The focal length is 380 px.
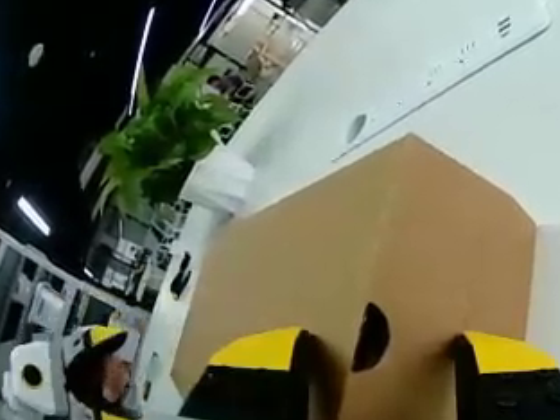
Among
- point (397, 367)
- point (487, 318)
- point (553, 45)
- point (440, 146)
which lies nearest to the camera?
point (397, 367)

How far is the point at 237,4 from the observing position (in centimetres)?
412.2

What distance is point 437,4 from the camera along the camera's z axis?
1.274 feet

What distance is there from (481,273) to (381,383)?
0.06m

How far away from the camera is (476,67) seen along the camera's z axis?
0.876 ft

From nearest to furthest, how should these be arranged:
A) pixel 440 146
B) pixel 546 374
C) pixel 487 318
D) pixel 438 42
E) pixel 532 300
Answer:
pixel 546 374, pixel 487 318, pixel 532 300, pixel 440 146, pixel 438 42

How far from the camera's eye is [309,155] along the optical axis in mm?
555

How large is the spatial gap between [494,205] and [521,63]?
148 mm

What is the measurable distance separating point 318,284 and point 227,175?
27.12 inches

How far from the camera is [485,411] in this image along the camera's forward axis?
67 mm

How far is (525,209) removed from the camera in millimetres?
177

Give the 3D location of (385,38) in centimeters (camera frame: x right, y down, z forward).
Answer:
(14.8, -25.2, 50.0)

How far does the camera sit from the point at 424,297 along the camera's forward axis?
118 mm

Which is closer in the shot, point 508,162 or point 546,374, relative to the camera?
point 546,374

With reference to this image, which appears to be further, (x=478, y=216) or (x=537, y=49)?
(x=537, y=49)

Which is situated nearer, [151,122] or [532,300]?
[532,300]

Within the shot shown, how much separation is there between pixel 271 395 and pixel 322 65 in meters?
0.77

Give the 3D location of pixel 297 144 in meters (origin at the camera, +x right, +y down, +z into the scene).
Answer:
(0.029, -0.112, 0.643)

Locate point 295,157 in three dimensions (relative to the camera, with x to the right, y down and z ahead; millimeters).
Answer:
(25, -86, 617)

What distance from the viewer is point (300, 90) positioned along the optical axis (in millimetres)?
821

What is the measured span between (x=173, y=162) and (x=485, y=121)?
612 millimetres

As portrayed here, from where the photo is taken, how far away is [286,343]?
0.353ft
